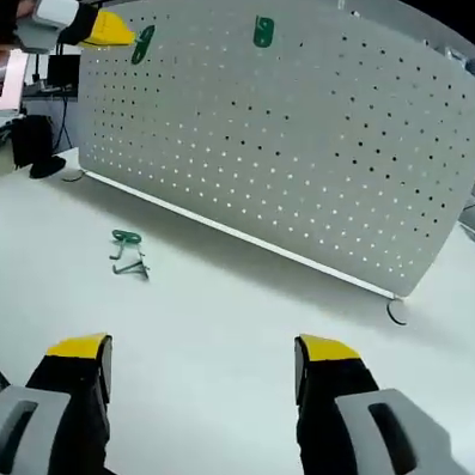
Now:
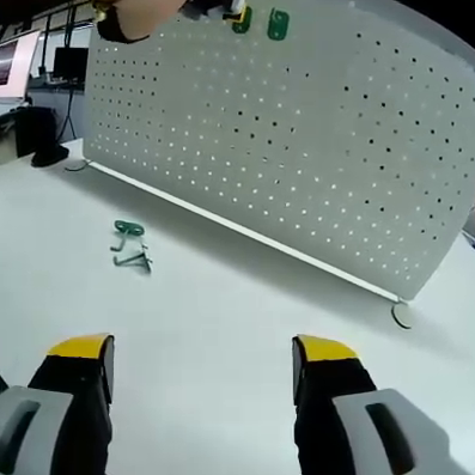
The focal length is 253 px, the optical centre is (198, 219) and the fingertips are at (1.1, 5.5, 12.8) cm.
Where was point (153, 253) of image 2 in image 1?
[150, 260]
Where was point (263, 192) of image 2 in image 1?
[256, 196]
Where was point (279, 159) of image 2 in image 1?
[270, 164]
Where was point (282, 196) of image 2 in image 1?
[275, 200]
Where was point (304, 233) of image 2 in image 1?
[298, 236]
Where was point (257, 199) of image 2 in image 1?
[251, 203]
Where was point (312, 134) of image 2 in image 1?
[302, 138]
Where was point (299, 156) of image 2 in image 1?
[290, 160]
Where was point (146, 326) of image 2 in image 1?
[146, 329]
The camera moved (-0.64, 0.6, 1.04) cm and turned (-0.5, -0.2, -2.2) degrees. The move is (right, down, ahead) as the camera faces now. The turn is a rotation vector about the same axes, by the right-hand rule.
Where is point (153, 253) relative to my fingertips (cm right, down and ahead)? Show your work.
In image 1: (150, 260)
Lens distortion: small
Corrected for the turn = (150, 260) rotated by (0.5, 0.2, 2.2) degrees = (149, 256)
Parallax in x = 149 - 153 = -4 px, too small to triangulate
Depth by eye ≈ 32.6 cm
Right of the camera ≈ -5.9 cm
Down from the camera ≈ 4.5 cm
From the fingertips = (right, down, depth) - fingertips = (-5.9, 4.5, 32.6) - (1.1, 5.5, 12.8) = (-7.0, -1.0, 19.8) cm
Between the fingers? no
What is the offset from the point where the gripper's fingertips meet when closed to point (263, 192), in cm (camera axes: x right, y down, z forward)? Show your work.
In image 1: (256, 196)
Lens distortion: small
Corrected for the turn = (256, 196) rotated by (0.5, 0.2, 2.2) degrees = (258, 196)
Parallax in x = 258 - 263 = -5 px, too small to triangulate
Depth by eye ≈ 35.6 cm
Right of the camera ≈ 9.4 cm
Down from the camera ≈ -3.9 cm
From the fingertips = (right, down, depth) - fingertips = (9.4, -3.9, 35.6) - (1.1, 5.5, 12.8) = (8.3, -9.4, 22.8) cm
Between the fingers? no
